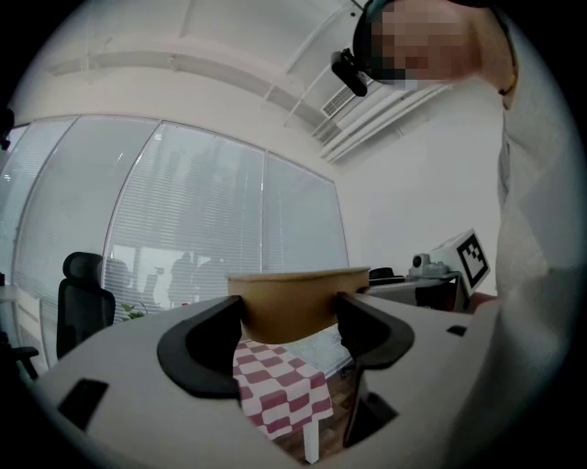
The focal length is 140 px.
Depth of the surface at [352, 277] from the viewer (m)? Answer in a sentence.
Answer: From the lens, the surface at [352, 277] is about 0.10 m away.
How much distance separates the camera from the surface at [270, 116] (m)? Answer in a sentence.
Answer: The distance from the camera to the surface at [270, 116] is 1.54 m.
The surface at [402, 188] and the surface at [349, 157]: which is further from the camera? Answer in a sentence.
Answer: As for the surface at [402, 188] and the surface at [349, 157], the farther away is the surface at [349, 157].
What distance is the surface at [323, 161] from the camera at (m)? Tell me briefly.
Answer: The depth at the surface at [323, 161] is 1.93 m.
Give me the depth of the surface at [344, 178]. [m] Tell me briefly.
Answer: The depth at the surface at [344, 178] is 2.07 m.
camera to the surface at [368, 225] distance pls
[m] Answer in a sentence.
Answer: Looking through the camera, the surface at [368, 225] is about 1.68 m away.
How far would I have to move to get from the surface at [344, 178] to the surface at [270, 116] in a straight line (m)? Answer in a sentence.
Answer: The distance separating the surface at [344, 178] and the surface at [270, 116] is roughly 1.43 m.
